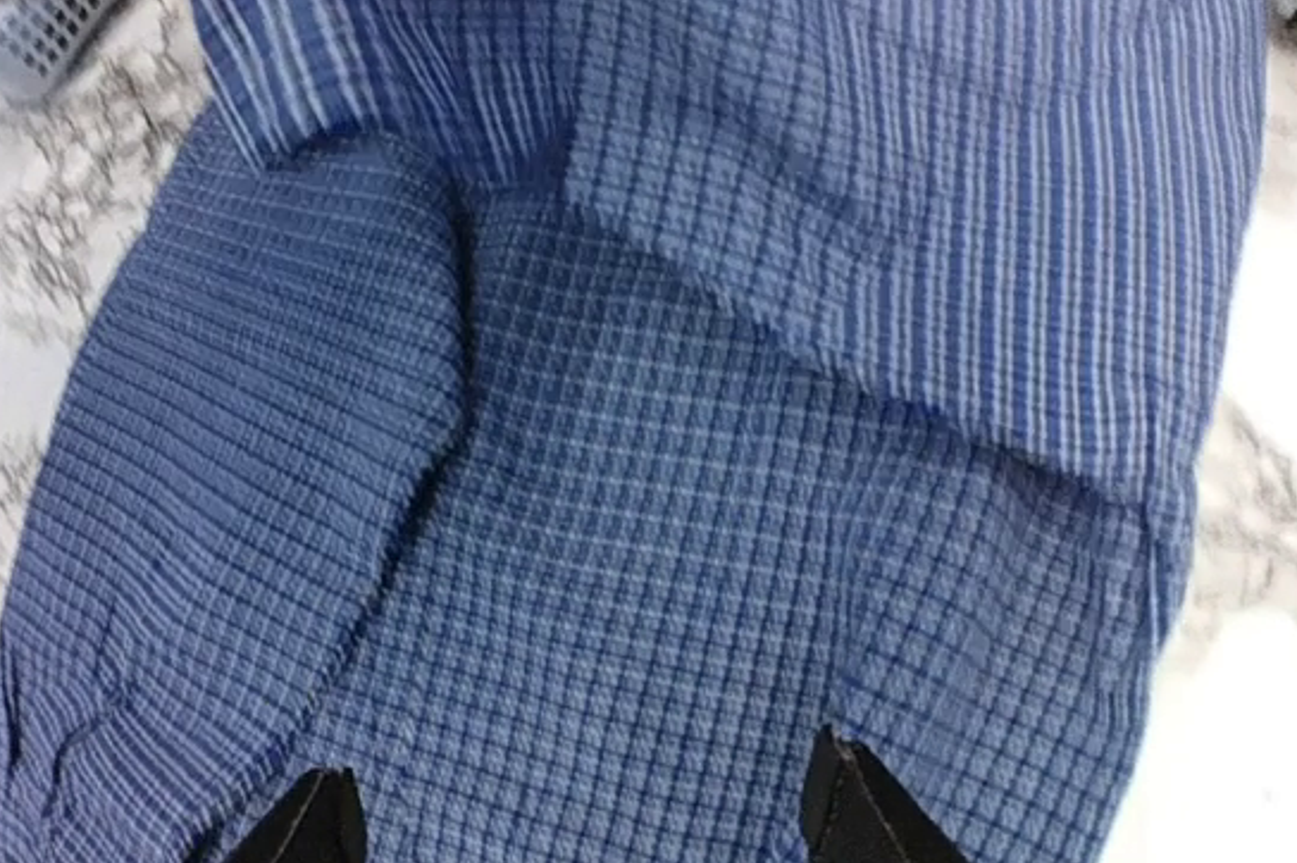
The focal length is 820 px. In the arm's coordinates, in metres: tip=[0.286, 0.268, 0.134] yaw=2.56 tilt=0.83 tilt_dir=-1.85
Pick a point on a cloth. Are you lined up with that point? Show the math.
Cloth: at (652, 351)
Spot straight below the gripper: (704, 729)
Offset right in the picture ≈ -0.010 m
Offset up in the picture ≈ 0.107 m
Picture right, in the arm's axes = (cos(yaw), sin(yaw)) = (cos(2.56), sin(2.56)) = (-0.836, 0.549)
Picture up, in the arm's axes = (-sin(yaw), cos(yaw)) = (-0.549, -0.836)
Move = offset right · picture right + offset up · picture up = -0.010 · (-0.836, 0.549) + 0.107 · (-0.549, -0.836) = (-0.050, -0.095) m
New position = tip + move = (0.286, 0.268) + (-0.050, -0.095) = (0.236, 0.173) m
Length of the move = √((-0.050)² + (-0.095)²) = 0.107 m
Lined up (within 0.02 m)? 0.107 ≥ 0.02, so no
